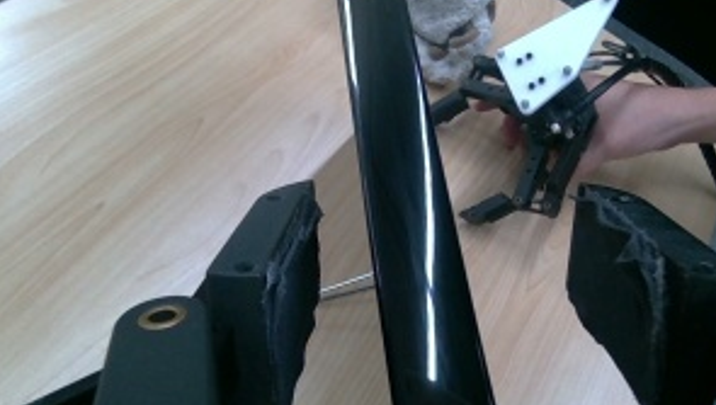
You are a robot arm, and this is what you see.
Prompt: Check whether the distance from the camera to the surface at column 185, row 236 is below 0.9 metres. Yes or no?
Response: Yes.

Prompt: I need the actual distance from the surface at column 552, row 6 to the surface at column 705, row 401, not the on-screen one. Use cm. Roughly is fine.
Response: About 59 centimetres.

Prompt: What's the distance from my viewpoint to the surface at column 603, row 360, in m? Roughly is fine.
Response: About 0.39 metres.

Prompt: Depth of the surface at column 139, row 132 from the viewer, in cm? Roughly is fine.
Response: About 40 centimetres.

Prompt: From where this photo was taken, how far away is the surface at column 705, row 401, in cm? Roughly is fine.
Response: About 7 centimetres.

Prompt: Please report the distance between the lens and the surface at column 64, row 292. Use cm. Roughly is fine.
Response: About 34 centimetres.

